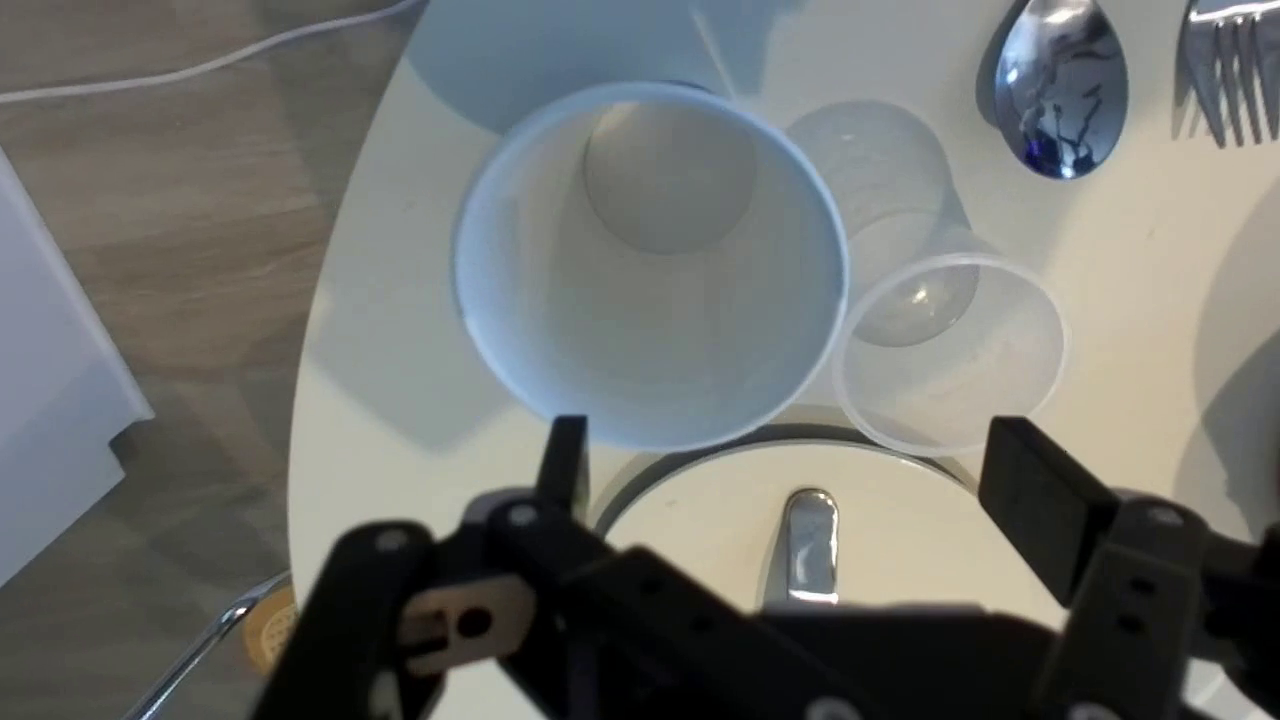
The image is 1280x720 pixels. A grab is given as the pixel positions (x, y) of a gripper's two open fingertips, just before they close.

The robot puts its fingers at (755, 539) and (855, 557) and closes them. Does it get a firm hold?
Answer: Yes

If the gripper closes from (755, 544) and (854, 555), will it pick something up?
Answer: Yes

